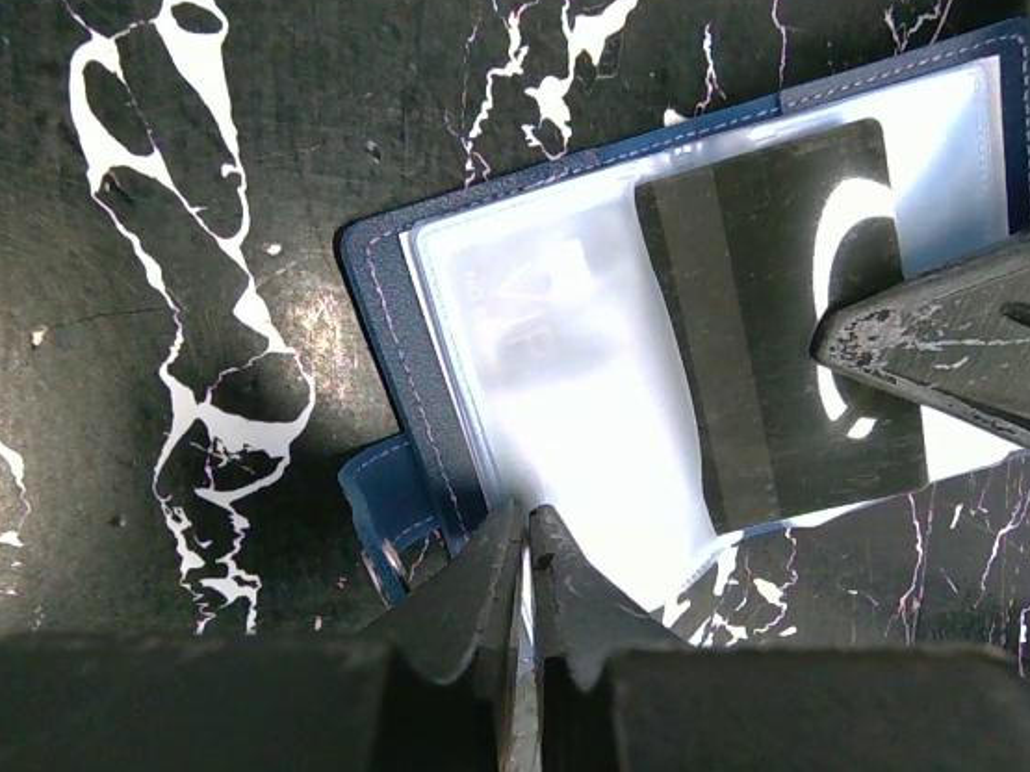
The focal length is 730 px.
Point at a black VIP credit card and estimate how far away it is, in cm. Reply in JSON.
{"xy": [797, 438], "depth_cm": 16.7}
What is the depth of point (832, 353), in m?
0.16
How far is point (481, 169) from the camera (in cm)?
14.3
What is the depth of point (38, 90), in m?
0.11
